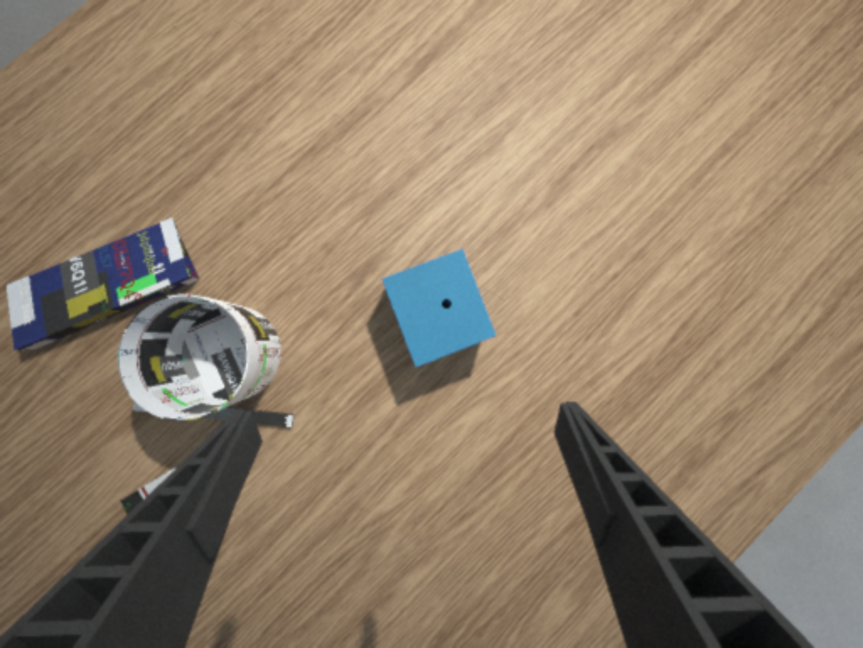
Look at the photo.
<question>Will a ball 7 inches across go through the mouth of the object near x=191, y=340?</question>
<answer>no</answer>
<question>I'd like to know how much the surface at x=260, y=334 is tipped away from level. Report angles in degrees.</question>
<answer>about 88°</answer>
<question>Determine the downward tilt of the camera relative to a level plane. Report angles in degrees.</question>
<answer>about 86°</answer>
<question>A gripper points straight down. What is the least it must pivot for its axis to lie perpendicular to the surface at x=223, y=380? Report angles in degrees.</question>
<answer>about 0°</answer>
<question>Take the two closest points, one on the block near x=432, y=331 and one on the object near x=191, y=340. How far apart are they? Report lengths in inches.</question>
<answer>about 4 inches</answer>
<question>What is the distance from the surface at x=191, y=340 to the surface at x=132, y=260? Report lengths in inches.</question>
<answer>about 3 inches</answer>
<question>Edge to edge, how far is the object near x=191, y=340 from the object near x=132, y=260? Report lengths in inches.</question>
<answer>about 1 inch</answer>
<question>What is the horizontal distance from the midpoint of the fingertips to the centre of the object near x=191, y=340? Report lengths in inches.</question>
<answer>about 6 inches</answer>
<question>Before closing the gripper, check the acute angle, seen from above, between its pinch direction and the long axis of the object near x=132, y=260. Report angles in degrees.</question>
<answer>about 23°</answer>
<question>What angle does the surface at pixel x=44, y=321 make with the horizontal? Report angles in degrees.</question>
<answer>about 16°</answer>
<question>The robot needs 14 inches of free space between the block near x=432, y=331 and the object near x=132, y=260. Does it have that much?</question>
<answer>no</answer>
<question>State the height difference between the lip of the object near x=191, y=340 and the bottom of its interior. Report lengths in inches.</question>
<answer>about 3 inches</answer>
